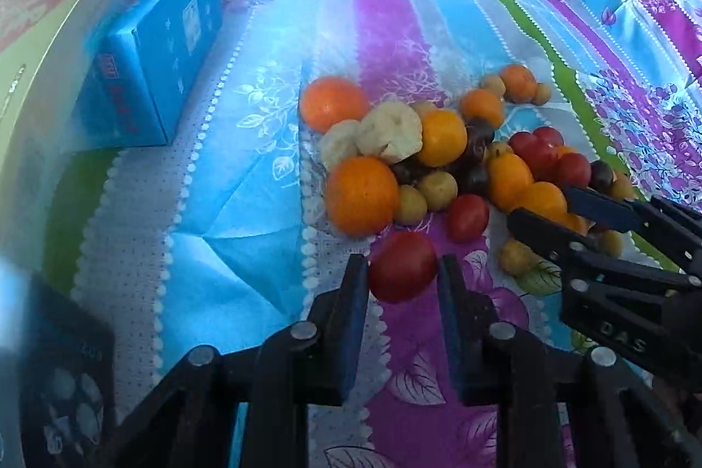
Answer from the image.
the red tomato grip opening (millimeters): 28
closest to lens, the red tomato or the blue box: red tomato
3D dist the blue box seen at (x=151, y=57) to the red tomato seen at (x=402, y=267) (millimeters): 168
